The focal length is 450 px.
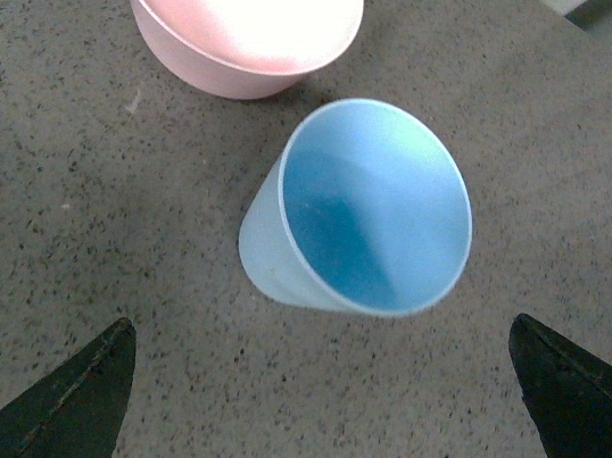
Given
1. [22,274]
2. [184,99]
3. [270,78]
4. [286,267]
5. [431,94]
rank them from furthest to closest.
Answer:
[431,94]
[184,99]
[270,78]
[22,274]
[286,267]

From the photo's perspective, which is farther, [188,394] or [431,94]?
[431,94]

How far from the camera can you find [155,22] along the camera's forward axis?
0.583ft

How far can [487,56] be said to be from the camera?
12.79 inches

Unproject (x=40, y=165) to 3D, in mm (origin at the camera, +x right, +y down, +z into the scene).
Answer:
(-110, -27, 182)

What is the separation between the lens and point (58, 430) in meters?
0.068

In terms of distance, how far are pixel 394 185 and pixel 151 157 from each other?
0.108 meters

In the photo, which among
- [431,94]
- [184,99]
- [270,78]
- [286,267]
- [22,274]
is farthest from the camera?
[431,94]

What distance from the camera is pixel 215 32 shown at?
233 millimetres

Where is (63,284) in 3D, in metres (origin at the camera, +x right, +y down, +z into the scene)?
(-0.096, 0.022, 0.174)

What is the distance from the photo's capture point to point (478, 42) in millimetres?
324

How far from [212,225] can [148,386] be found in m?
0.074

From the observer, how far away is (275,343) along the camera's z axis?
0.205 metres

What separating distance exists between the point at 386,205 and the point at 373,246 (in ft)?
0.065

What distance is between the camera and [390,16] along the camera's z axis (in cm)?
29.3

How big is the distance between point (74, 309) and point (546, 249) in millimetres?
276

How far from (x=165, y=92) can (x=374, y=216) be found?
0.115 m

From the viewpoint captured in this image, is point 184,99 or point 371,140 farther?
point 184,99

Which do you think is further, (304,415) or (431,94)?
(431,94)

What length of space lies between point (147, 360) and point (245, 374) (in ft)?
0.138

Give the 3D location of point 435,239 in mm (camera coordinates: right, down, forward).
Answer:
(48, 4, 173)

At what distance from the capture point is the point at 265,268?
17.0 cm

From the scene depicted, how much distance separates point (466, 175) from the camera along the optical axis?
0.285 meters
